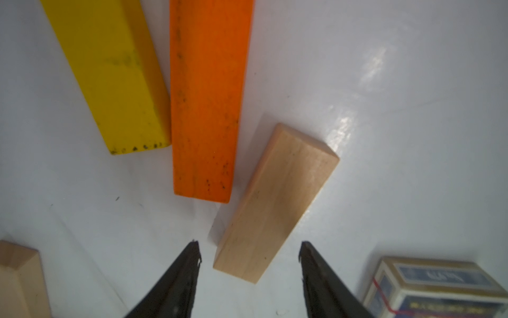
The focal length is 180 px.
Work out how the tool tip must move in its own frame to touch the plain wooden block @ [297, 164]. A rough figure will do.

Shift 2 cm to the right, 5 cm up and 1 cm forward.

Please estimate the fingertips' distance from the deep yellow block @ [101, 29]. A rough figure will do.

I estimate 11 cm.

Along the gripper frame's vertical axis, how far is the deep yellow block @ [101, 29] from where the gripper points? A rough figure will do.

The up/down offset of the deep yellow block @ [101, 29] from the tool axis, in the tool frame, is 10 cm up.

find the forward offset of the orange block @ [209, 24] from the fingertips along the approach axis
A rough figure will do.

It's 1 cm.

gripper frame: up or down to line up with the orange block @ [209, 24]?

For pointing at the orange block @ [209, 24], the required vertical shift in gripper coordinates is up.

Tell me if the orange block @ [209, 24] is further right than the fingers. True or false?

False.

